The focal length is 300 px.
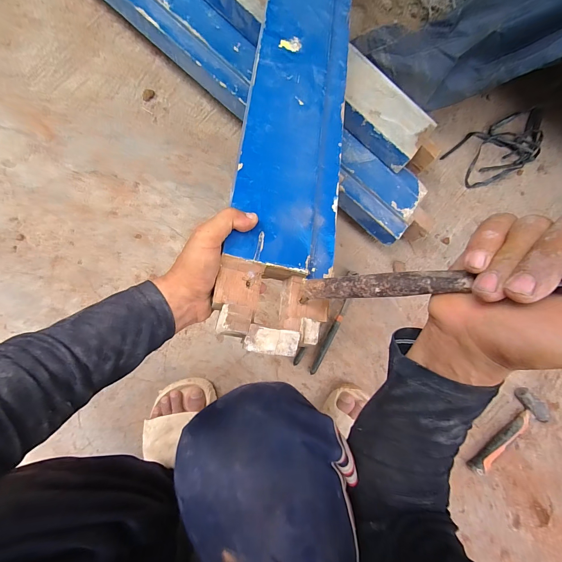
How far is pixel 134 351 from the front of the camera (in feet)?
0.935

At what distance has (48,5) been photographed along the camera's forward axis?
63.0 centimetres

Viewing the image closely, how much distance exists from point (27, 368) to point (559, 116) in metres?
1.028

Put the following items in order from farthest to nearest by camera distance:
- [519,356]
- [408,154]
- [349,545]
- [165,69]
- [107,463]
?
[165,69], [408,154], [107,463], [349,545], [519,356]

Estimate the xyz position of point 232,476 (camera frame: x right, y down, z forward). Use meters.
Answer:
(-0.035, 0.142, 0.214)

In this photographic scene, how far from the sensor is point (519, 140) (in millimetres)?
676

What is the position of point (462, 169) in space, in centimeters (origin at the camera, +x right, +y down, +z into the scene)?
(39.7, -24.1, 67.0)

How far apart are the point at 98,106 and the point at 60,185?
0.175m

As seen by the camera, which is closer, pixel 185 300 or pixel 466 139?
pixel 185 300

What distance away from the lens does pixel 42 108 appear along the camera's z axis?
1.975 ft

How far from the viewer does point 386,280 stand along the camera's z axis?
0.821 feet

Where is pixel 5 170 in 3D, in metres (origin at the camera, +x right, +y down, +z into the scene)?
(-0.527, -0.210, 0.594)

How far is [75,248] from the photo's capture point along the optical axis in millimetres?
591

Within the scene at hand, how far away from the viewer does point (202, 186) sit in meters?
0.631

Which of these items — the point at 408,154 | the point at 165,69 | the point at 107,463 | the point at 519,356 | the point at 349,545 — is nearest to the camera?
the point at 519,356

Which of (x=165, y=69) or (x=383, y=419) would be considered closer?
(x=383, y=419)

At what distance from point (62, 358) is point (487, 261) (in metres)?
0.317

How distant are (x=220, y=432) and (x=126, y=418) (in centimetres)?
45.0

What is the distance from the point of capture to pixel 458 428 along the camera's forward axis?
0.235 metres

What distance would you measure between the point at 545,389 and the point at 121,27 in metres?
1.181

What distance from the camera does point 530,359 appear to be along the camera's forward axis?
17.4 cm

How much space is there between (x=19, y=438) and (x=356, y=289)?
28.9 centimetres

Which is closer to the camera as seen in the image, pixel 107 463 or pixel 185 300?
pixel 185 300
